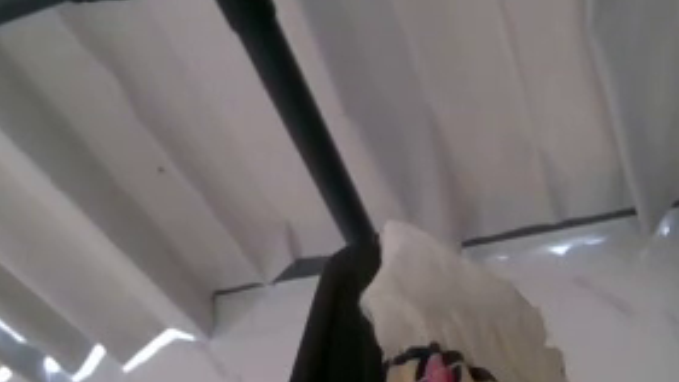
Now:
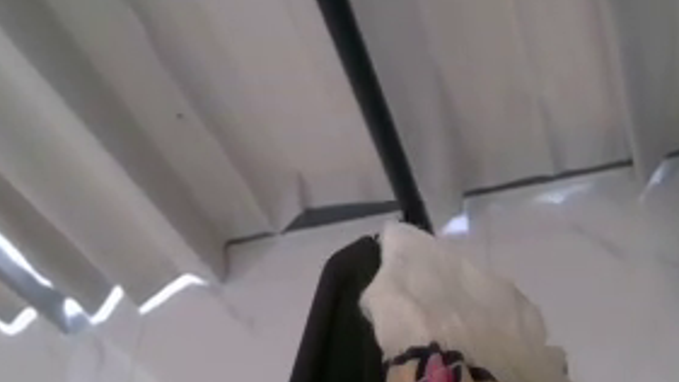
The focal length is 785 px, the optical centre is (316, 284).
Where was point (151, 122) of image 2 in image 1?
[128, 176]
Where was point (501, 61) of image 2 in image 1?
[498, 110]
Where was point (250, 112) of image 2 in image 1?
[233, 163]
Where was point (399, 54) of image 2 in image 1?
[390, 105]
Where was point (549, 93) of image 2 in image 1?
[549, 141]
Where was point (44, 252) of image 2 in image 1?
[18, 311]
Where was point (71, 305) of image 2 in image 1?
[50, 363]
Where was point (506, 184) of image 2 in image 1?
[506, 234]
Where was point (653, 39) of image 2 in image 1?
[660, 88]
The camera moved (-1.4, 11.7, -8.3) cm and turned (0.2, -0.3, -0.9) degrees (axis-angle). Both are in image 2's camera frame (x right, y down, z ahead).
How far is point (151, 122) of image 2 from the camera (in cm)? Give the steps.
Same point in image 1: (128, 176)
Lens distortion: small
With the camera's turn undone = (128, 176) rotated by (-0.2, 0.3, 0.9) degrees = (134, 176)
Parallax in y = 176 - 122 = 54 px
Pixels from centre = 176 - 284 = -108 px
Depth = (focal length * move down - pixels from centre * move ahead) / parallax = (785 * 11.7 - (-108) * (-8.3)) / 54 = (9184.5 - 896.4) / 54 = 8288.1 / 54 = 153.5 cm
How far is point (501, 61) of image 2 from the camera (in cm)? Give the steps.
Same point in image 1: (498, 110)
Lens distortion: small
With the camera's turn undone = (498, 110) rotated by (-0.2, 0.3, 0.9) degrees = (505, 116)
Parallax in y = 116 - 61 = 55 px
Pixels from centre = 116 - 284 = -168 px
Depth = (focal length * move down - pixels from centre * move ahead) / parallax = (785 * 11.7 - (-168) * (-8.3)) / 55 = (9184.5 - 1394.4) / 55 = 7790.1 / 55 = 141.6 cm
